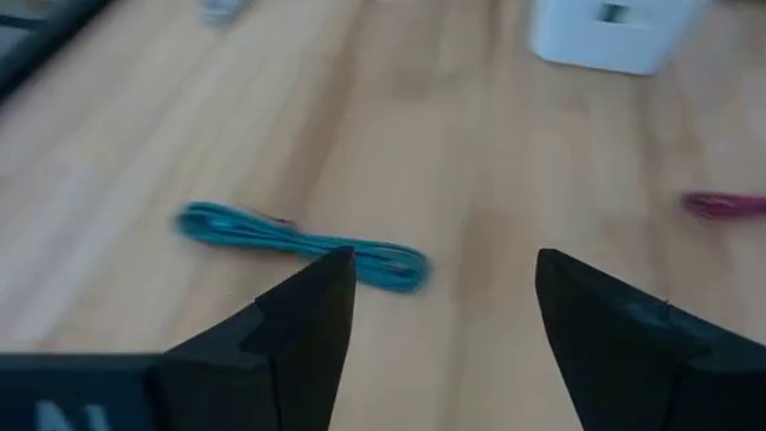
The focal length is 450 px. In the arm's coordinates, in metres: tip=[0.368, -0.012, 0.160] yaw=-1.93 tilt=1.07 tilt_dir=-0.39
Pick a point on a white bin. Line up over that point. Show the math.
White bin: at (623, 46)
Going straight down, the gripper lands: below the image
Offset right in the image ≈ 0.187 m
Offset up in the image ≈ 0.310 m
Image right, in the arm's axes = (cos(yaw), sin(yaw)) = (cos(-1.93), sin(-1.93)) = (-0.352, -0.936)
Image up, in the arm's axes = (-sin(yaw), cos(yaw)) = (0.936, -0.352)
Move = offset right · image right + offset up · image up = 0.187 · (-0.352, -0.936) + 0.310 · (0.936, -0.352) = (0.224, -0.284) m
New position = tip + move = (0.368, -0.012) + (0.224, -0.284) = (0.592, -0.296) m
Distance to move = √(0.224² + (-0.284)²) = 0.362 m
Lined up before the move (within 0.02 m)? 0.362 ≥ 0.02, so no
